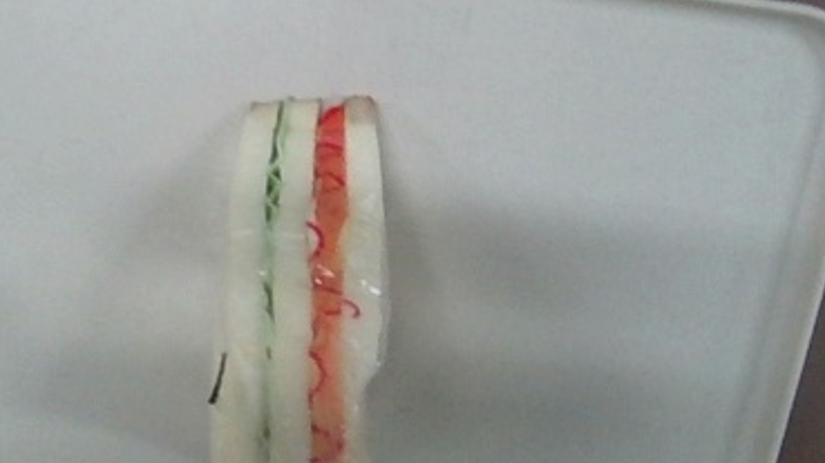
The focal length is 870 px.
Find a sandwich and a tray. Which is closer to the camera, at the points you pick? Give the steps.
Sandwich: at (298, 323), depth ≈ 28.6 cm
Tray: at (16, 213), depth ≈ 33.2 cm
Comparison: 28.6 < 33.2
Answer: sandwich
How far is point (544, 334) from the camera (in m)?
0.33
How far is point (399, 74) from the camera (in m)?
0.32
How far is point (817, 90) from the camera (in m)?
0.31
